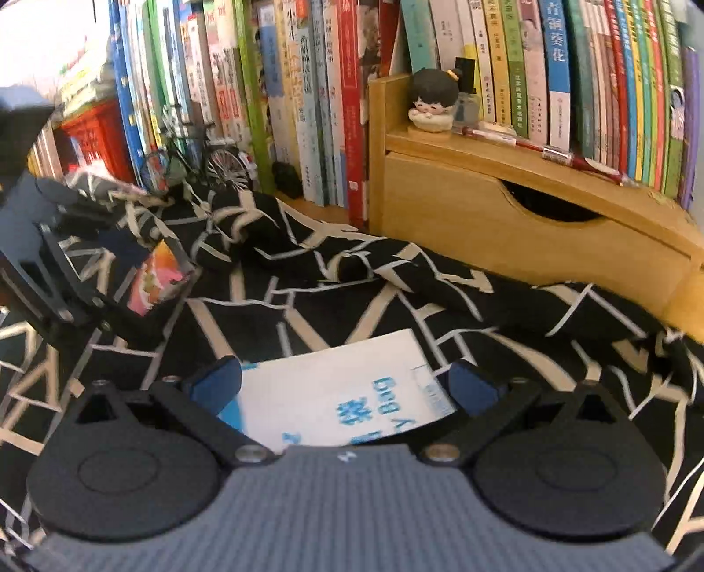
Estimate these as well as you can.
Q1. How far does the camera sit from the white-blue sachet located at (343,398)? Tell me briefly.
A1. 15.9cm, roughly.

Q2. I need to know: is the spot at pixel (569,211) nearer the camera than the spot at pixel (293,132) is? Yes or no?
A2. Yes

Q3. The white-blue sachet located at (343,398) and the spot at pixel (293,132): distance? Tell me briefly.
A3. Somewhere around 25.3cm.

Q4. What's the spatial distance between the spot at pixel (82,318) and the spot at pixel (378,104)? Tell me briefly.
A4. Around 21.8cm.

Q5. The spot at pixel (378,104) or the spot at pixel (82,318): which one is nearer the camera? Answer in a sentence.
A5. That's the spot at pixel (82,318).

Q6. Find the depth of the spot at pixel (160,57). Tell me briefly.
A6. Close to 26.0cm.

